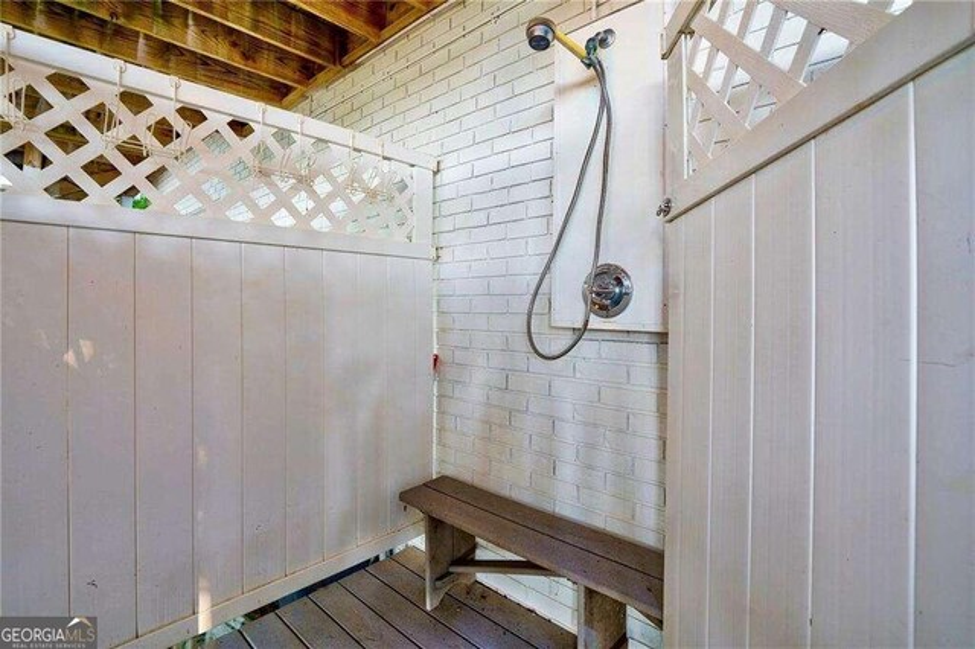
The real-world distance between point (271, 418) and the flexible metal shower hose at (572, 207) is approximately 1.3 meters.
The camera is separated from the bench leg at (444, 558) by 1.9 meters.
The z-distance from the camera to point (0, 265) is 1.3 meters.
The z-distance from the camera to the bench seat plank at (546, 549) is 1.6 meters.
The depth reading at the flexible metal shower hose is 1.7 meters.
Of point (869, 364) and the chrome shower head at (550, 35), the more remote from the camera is the chrome shower head at (550, 35).
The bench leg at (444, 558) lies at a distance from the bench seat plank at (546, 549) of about 0.5 meters.
